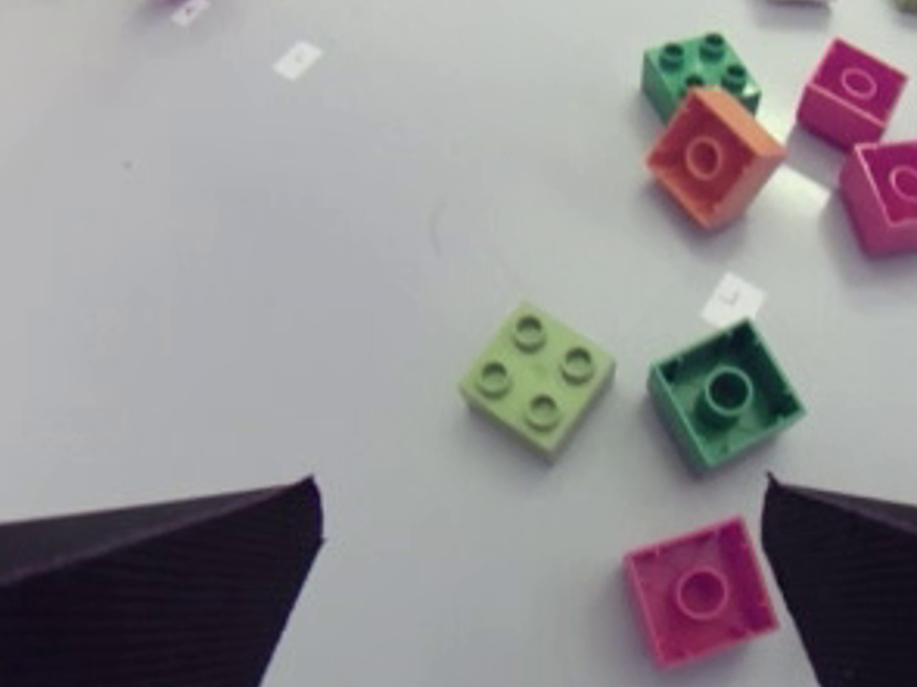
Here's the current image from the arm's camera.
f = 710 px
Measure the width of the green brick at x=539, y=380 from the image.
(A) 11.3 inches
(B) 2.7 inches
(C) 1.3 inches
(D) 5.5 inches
(C)
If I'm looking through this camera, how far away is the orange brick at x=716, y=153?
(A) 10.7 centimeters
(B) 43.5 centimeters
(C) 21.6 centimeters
(C)
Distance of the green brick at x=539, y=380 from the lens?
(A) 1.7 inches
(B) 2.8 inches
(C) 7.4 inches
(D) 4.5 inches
(C)
